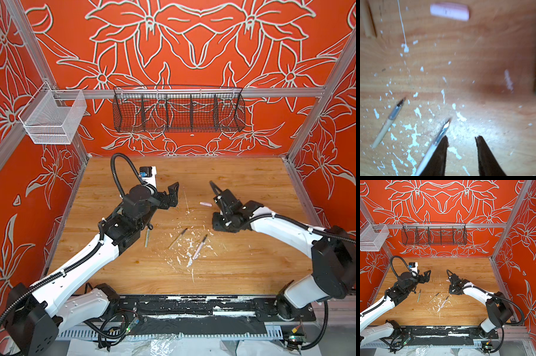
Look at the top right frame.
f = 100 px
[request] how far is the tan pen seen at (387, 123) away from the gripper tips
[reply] Around 166mm, I'd say.
